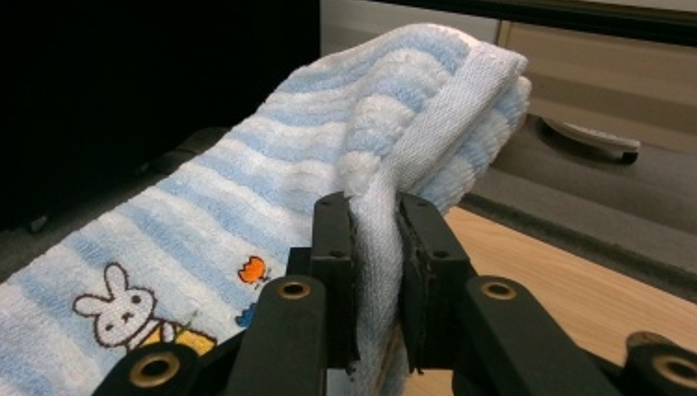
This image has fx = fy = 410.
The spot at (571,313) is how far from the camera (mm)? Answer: 387 mm
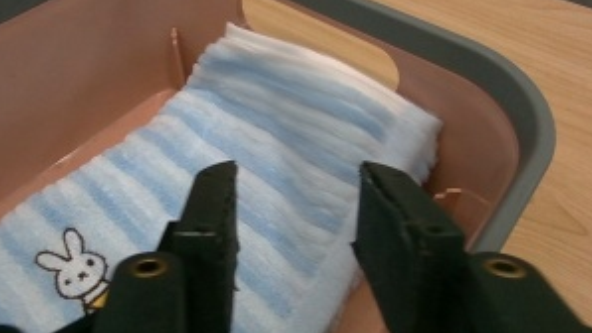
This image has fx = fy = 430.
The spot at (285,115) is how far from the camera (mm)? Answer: 178 mm
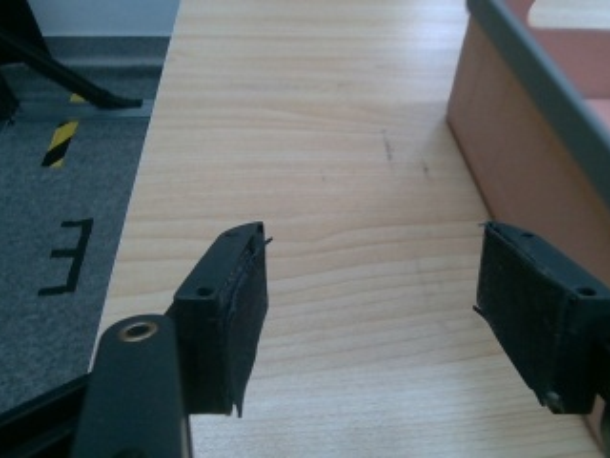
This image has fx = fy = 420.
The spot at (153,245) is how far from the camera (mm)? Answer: 212 mm
